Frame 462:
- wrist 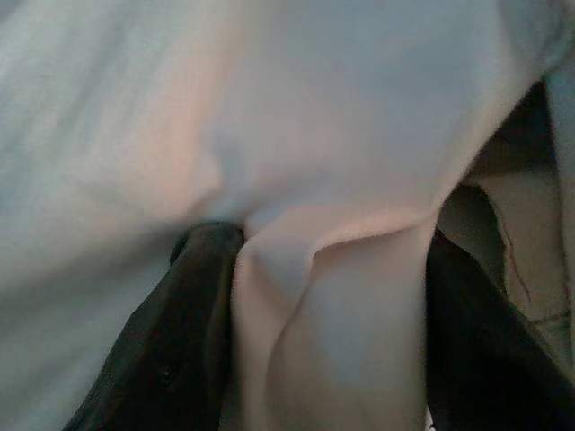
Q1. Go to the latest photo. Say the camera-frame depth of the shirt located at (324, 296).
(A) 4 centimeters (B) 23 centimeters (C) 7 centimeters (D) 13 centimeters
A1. (C)

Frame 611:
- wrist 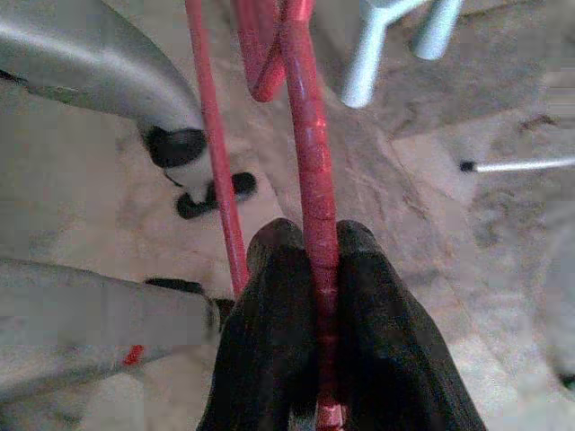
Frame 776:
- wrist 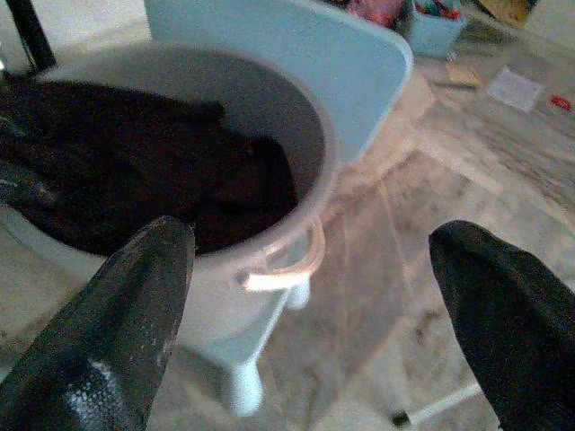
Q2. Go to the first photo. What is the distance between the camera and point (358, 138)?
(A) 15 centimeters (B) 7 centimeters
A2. (B)

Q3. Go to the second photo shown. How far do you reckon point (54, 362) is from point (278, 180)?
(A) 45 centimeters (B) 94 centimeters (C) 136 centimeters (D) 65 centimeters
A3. (D)

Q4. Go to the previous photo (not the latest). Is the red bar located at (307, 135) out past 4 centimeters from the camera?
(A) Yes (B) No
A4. (A)

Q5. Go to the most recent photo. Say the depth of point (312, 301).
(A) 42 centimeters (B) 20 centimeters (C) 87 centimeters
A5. (C)

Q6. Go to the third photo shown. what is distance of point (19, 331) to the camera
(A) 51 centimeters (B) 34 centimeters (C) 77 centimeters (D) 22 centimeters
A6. (C)

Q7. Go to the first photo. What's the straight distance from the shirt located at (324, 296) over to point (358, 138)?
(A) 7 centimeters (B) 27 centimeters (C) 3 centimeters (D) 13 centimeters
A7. (C)

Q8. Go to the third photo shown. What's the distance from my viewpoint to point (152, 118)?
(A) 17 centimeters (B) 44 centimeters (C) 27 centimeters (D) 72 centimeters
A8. (B)

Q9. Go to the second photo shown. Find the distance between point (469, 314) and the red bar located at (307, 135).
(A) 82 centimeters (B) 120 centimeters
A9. (A)

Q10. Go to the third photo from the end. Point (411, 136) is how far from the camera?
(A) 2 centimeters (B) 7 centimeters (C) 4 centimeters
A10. (B)

